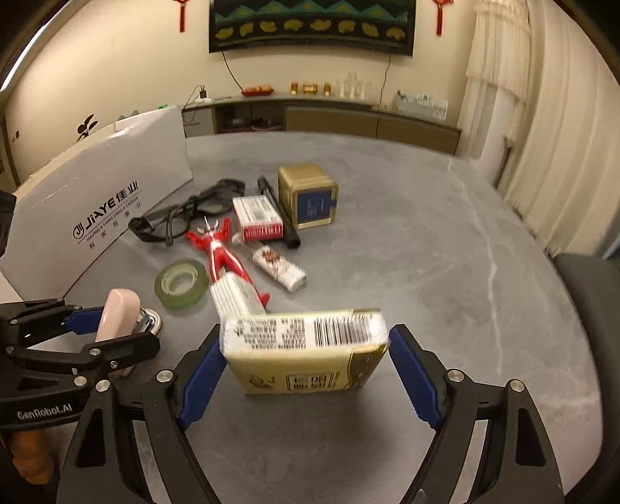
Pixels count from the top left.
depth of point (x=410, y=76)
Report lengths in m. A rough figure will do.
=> I'd estimate 1.2 m.
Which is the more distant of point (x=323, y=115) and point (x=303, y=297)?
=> Point (x=323, y=115) is further away.
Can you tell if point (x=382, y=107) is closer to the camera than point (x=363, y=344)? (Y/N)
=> N
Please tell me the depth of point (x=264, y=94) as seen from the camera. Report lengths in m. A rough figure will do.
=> About 1.3 m.
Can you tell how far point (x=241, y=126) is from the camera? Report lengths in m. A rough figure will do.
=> The depth is 1.4 m.
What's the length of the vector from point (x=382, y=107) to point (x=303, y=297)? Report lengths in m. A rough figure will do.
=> Best guess: 1.6 m.
